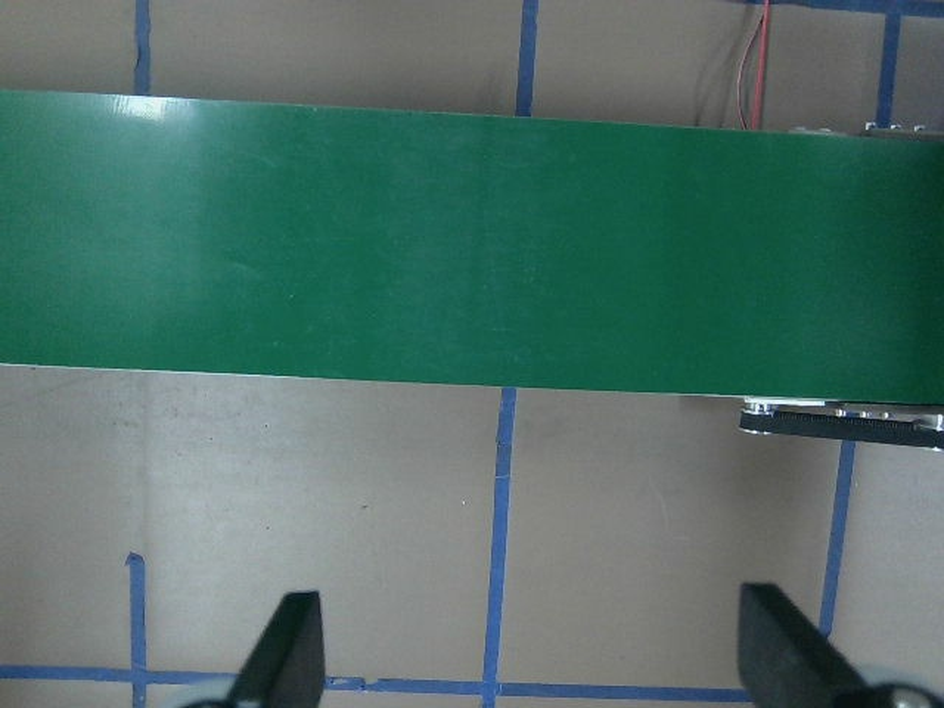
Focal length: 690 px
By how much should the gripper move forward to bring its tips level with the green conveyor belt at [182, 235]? approximately 22.6cm
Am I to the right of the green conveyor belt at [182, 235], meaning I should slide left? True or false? true
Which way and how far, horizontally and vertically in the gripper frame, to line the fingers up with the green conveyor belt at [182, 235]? 17.2cm left, 9.8cm up
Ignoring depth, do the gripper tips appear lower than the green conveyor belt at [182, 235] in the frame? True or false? true
